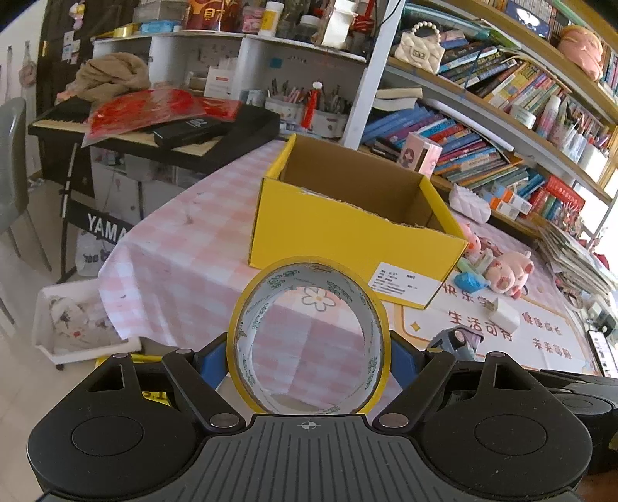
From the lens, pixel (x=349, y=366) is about 0.338 m away.
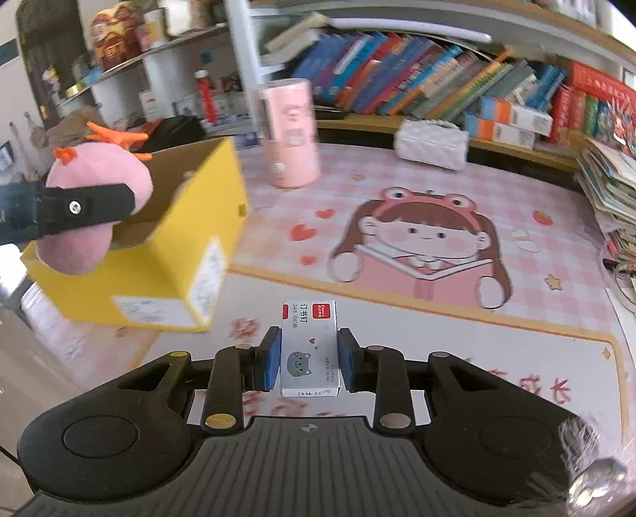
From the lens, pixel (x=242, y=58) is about 0.505 m away.
